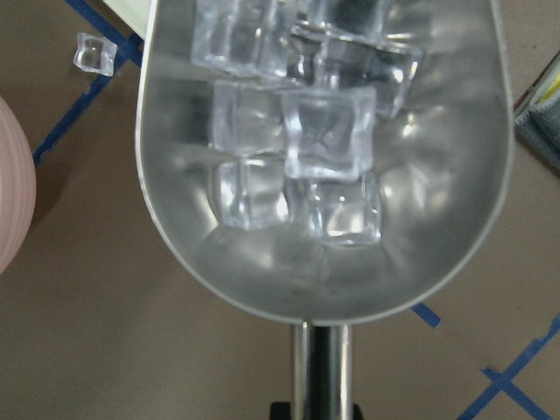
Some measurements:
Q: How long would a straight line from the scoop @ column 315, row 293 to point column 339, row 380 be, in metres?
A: 0.020
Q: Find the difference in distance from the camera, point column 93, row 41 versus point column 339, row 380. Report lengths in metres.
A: 0.222
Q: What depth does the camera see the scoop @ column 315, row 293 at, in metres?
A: 0.093
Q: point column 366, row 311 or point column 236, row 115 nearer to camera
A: point column 366, row 311
